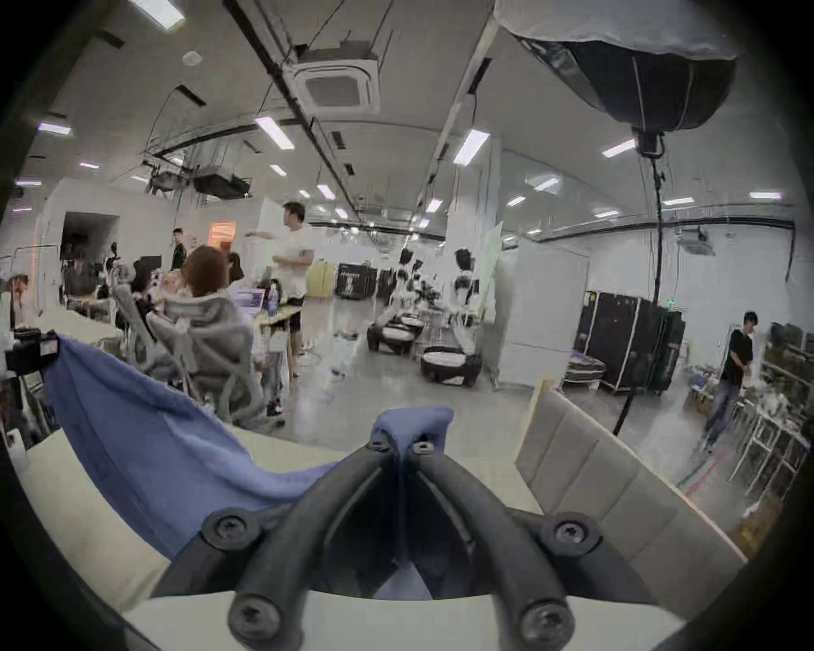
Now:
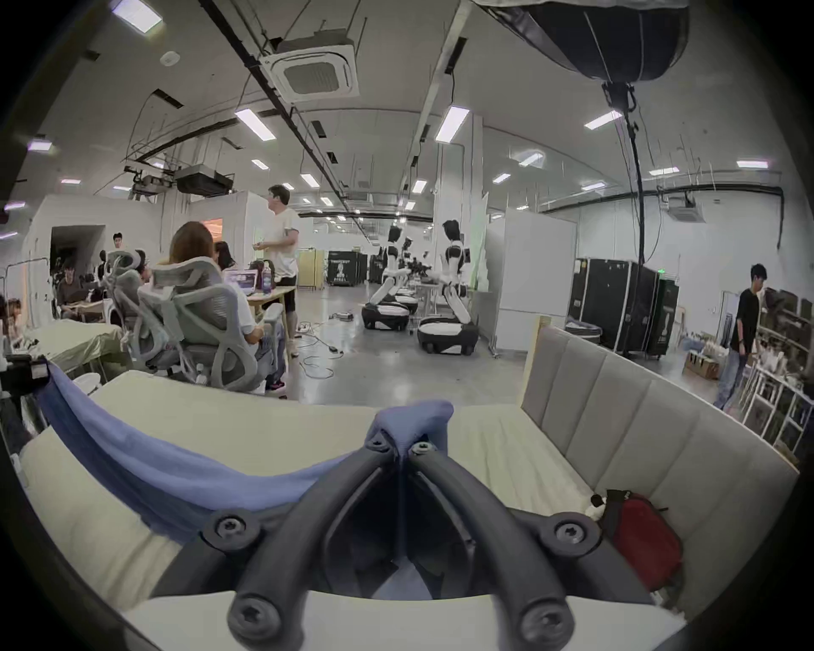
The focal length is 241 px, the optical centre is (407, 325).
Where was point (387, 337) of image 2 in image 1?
[390, 361]
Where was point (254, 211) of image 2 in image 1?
[268, 217]
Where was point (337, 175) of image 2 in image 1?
[353, 188]
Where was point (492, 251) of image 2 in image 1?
[502, 282]
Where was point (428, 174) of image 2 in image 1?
[444, 194]
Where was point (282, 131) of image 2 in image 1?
[301, 141]
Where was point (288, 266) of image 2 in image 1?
[296, 286]
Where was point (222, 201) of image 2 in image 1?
[237, 204]
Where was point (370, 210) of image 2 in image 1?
[384, 225]
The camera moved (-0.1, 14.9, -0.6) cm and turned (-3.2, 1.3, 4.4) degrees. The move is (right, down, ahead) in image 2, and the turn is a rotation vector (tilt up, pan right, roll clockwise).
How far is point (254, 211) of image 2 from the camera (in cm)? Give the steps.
Match in image 1: (268, 217)
Lens distortion: too large to triangulate
Depth by eye ≈ 527.5 cm
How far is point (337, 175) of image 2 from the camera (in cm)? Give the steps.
Match in image 1: (353, 188)
Lens distortion: too large to triangulate
Depth by eye ≈ 674.2 cm
